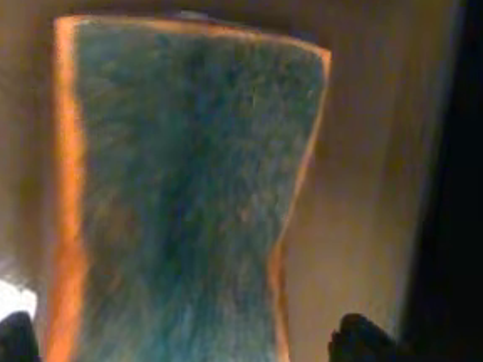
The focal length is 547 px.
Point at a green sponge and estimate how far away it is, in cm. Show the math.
Pixel: (182, 232)
Opposite edges: (59, 230), (279, 241)
Apparent size = √((279 - 59)² + (241 - 230)²) = 220 px
True size ≈ 4.1 cm
Depth = focal length × true size / apparent size = 547 × 4.1 / 220 = 10.2 cm
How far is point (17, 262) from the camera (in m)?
0.12
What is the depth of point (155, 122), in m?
0.10
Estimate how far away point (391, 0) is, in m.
0.12
